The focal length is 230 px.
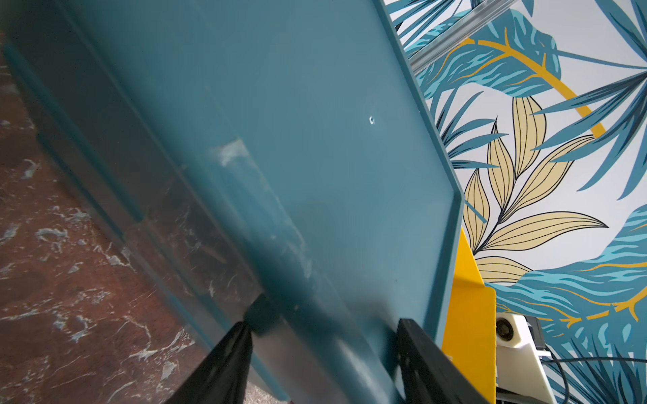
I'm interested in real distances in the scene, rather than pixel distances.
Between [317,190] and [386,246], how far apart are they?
0.154ft

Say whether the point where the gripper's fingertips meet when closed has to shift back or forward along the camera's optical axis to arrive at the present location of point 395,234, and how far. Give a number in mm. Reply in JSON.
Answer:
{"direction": "forward", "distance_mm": 23}

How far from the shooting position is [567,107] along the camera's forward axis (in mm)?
476

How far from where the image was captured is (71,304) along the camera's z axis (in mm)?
182

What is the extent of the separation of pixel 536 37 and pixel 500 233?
16.76 inches

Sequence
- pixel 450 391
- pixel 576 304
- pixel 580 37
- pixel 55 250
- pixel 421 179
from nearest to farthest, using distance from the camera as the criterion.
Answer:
pixel 450 391 → pixel 421 179 → pixel 55 250 → pixel 580 37 → pixel 576 304

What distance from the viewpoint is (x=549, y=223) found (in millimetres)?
525

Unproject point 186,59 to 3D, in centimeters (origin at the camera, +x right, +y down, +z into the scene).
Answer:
(-3.5, -3.4, 5.7)

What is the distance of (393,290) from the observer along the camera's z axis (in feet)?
0.340

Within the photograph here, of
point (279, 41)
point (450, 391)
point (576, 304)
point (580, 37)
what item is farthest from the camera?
point (576, 304)

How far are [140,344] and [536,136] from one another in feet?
2.517

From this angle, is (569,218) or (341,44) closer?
(341,44)

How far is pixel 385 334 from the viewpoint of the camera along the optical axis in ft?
0.302

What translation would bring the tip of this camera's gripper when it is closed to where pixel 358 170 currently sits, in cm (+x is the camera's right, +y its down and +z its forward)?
(1.7, -6.5, 1.6)

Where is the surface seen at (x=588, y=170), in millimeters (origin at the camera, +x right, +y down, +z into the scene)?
(555, -60, 471)

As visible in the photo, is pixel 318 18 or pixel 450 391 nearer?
pixel 450 391

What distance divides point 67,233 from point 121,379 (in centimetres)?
12.4

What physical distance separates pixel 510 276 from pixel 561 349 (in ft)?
0.603

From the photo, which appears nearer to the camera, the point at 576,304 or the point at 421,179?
the point at 421,179

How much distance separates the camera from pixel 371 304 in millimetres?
92

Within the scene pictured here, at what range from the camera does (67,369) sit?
0.173 m

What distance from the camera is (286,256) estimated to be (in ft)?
0.199

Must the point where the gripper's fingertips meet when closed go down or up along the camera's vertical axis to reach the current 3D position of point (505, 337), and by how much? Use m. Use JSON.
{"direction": "down", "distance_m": 0.091}

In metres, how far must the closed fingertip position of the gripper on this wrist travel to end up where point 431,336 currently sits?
0.050

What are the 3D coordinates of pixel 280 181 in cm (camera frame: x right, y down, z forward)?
(-1.4, -0.6, 7.4)

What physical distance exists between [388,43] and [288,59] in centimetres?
11.6

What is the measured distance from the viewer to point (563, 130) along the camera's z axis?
48.5 centimetres
